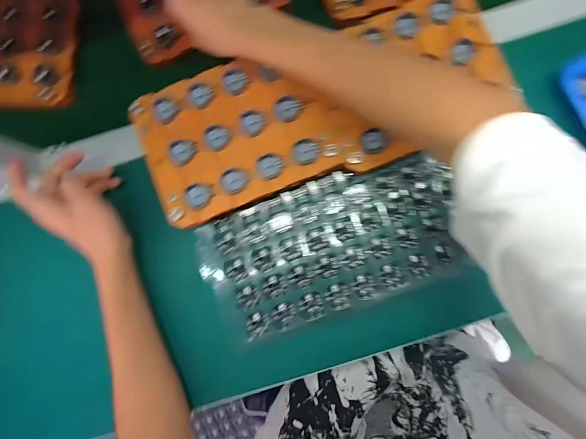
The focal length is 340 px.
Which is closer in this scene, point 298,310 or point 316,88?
point 316,88

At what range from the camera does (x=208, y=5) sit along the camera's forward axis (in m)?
0.34

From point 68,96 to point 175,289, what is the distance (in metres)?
0.27

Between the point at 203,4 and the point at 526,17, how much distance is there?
0.57m

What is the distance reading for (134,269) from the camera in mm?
382

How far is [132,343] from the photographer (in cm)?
35.5

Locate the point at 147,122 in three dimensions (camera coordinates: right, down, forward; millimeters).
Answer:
(-153, -102, 363)

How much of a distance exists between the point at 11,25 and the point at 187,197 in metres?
0.34

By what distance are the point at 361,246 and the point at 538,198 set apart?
21.7 cm

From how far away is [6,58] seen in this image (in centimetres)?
45.4

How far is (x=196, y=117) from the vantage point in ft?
1.19

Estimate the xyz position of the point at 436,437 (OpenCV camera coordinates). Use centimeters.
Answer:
(11.8, 17.9, 27.1)

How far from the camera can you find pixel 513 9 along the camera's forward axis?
23.08 inches

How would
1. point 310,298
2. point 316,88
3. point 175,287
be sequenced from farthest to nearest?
point 175,287 → point 310,298 → point 316,88

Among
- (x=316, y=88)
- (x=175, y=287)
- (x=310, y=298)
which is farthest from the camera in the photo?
(x=175, y=287)

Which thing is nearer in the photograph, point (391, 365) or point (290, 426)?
point (290, 426)

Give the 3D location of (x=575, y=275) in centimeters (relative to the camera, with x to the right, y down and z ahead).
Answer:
(13.8, 2.7, 15.9)

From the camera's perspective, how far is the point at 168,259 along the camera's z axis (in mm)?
430

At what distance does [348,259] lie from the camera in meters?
0.38

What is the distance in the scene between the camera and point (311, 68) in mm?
328

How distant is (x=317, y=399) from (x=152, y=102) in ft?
1.26

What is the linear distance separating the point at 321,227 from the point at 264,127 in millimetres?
126

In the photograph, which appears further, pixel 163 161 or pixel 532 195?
pixel 163 161
